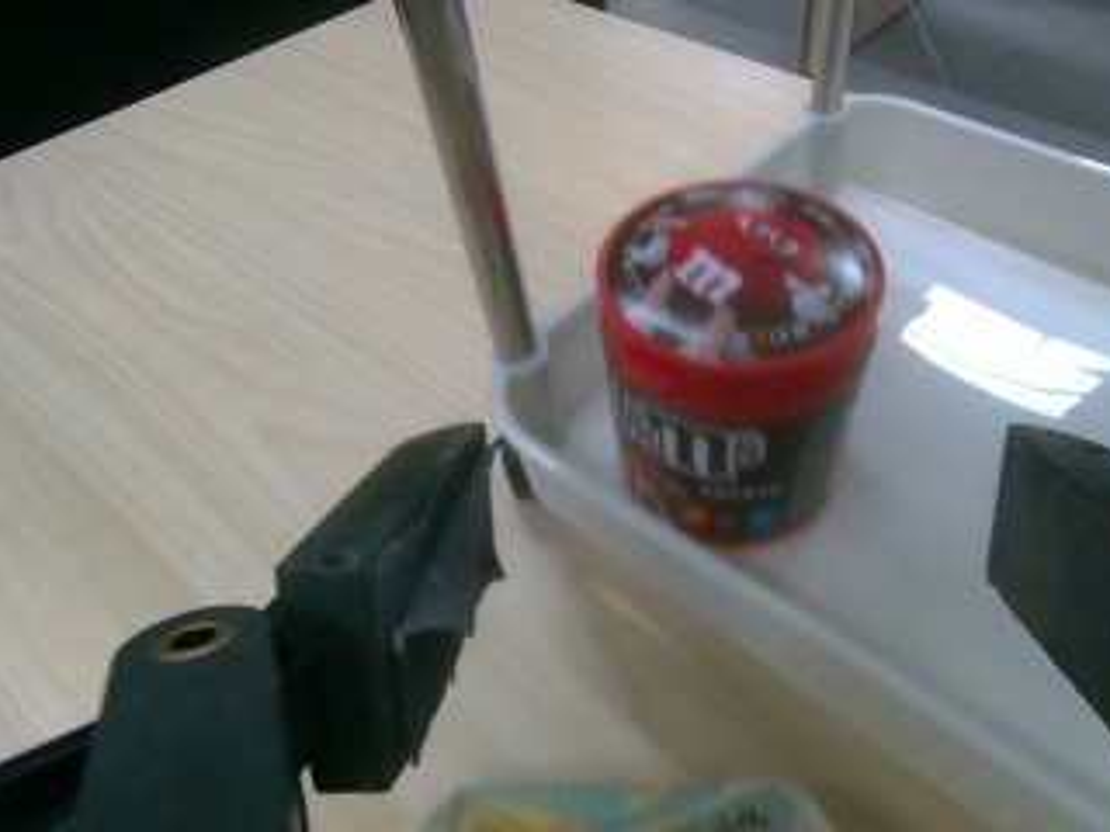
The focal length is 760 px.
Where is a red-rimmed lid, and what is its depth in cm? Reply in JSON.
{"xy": [740, 265], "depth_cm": 18.0}
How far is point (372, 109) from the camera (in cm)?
42.4
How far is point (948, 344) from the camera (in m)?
0.273
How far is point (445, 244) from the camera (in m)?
0.348
